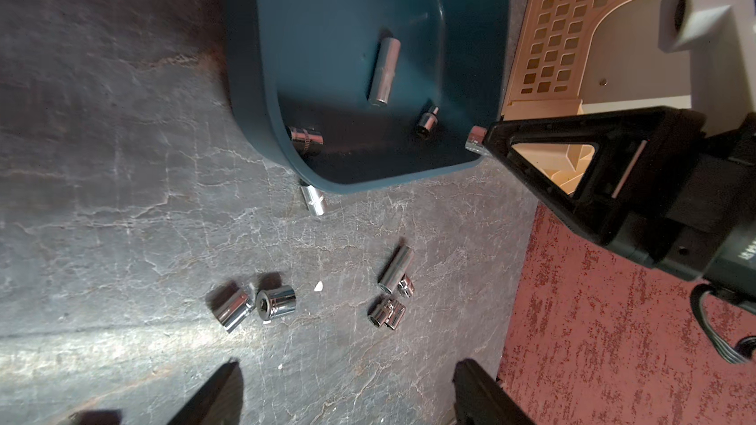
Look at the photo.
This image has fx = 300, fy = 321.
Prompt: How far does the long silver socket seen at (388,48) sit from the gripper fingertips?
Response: Around 22.2 centimeters

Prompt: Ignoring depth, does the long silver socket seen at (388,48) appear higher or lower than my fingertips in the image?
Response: Higher

